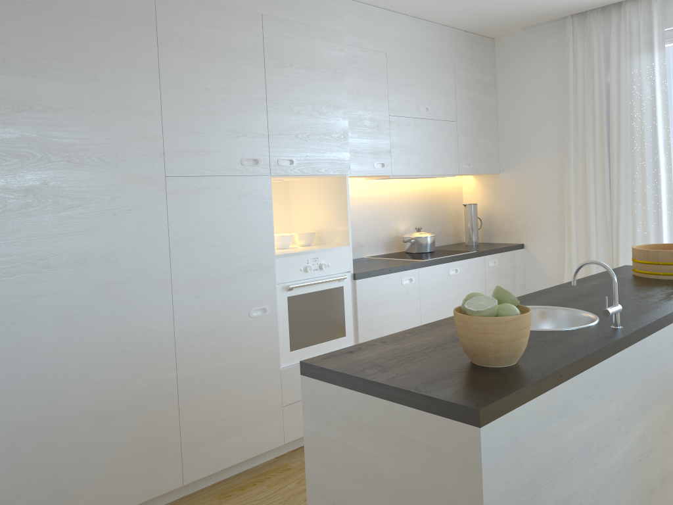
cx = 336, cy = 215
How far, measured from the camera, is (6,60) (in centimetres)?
224

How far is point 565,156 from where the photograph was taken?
4520mm

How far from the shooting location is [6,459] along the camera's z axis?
7.31 ft

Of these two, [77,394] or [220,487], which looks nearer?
[77,394]

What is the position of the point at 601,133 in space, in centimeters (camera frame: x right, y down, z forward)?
(196, -61, 430)

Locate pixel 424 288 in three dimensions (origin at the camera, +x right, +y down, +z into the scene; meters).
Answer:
(0.60, 0.50, 3.97)

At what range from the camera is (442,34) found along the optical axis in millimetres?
4479

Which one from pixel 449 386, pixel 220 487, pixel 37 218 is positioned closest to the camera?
pixel 449 386

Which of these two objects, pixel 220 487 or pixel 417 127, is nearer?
pixel 220 487

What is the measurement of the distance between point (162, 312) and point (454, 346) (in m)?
1.48

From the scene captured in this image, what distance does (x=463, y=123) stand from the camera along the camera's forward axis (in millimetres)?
4647

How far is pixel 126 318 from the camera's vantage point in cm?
255

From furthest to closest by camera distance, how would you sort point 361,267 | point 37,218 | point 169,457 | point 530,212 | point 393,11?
point 530,212
point 393,11
point 361,267
point 169,457
point 37,218

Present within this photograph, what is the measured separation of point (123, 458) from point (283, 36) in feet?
7.29

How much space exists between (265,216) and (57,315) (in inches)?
43.8

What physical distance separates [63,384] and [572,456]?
1.93 m

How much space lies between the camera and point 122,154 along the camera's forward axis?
8.36 ft

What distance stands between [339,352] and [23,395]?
1369 mm

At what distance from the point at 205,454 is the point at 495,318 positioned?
6.28 feet

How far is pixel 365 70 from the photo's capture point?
389cm

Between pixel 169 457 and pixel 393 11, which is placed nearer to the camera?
pixel 169 457

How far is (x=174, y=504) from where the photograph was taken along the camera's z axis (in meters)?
2.76

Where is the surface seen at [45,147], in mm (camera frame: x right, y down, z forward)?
(-1169, -273, 2332)
